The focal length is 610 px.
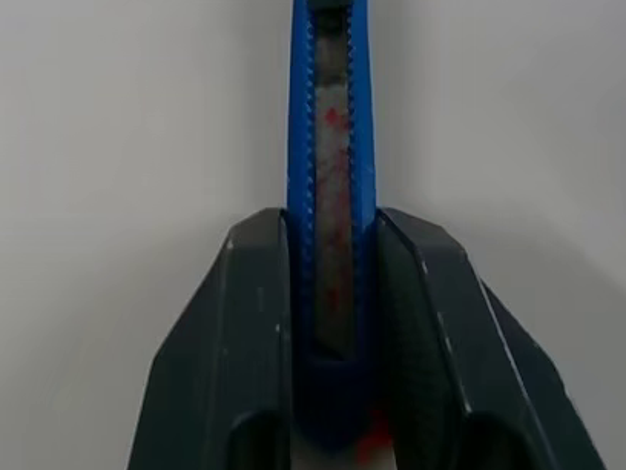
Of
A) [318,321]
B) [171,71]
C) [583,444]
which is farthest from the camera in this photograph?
[171,71]

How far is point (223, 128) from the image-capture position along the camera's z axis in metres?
0.111

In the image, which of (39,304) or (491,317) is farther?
(39,304)

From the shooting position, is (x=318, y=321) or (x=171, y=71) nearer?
(x=318, y=321)

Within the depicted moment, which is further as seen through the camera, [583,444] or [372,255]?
[372,255]

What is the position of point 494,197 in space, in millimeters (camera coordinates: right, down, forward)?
(31, -7, 103)

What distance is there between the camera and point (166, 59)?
12.1 cm

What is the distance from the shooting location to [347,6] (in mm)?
107

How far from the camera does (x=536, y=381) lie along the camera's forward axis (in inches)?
2.52

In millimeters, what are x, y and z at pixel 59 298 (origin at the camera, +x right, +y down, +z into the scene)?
(-42, 11, 99)

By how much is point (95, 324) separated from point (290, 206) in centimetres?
3.6

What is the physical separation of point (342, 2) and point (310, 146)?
29 mm

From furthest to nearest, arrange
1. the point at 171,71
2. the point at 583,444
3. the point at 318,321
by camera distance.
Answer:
the point at 171,71, the point at 318,321, the point at 583,444

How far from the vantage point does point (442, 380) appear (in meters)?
0.063

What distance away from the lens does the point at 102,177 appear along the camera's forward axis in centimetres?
10.9

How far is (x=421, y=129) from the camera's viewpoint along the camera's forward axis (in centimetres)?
10.8

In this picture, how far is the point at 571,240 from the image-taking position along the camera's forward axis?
0.333 ft

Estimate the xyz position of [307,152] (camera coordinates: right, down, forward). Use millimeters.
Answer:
(-1, -14, 98)

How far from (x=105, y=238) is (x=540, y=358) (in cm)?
7.2

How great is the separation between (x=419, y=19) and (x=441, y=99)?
0.022m

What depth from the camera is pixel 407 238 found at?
8.0cm

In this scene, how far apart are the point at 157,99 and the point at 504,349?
8.2 cm
